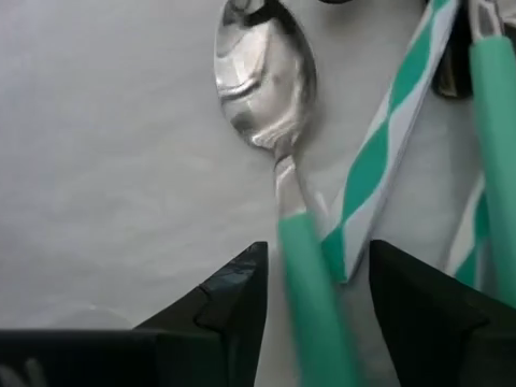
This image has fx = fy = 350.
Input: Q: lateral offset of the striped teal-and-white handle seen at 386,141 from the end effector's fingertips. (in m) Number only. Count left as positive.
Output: -0.020
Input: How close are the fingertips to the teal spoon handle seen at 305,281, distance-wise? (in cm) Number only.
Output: 1.2
